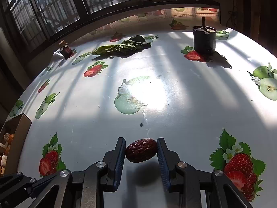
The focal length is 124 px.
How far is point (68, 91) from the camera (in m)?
0.273
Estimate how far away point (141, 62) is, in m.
0.269
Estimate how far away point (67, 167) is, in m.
0.140
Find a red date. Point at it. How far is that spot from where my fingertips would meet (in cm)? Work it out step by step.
Where the fingertips would meet: at (140, 142), depth ≈ 12.9 cm
Red date: at (141, 150), depth ≈ 10.8 cm
Forward = object depth − fingertip depth = 10.8 − 12.9 = -2.1 cm
Right of the fingertips ≈ 0.0 cm
Down from the fingertips ≈ 0.1 cm
Total distance = √(forward² + right² + down²) = √((-2.1)² + 0.0² + 0.1²) = 2.1 cm
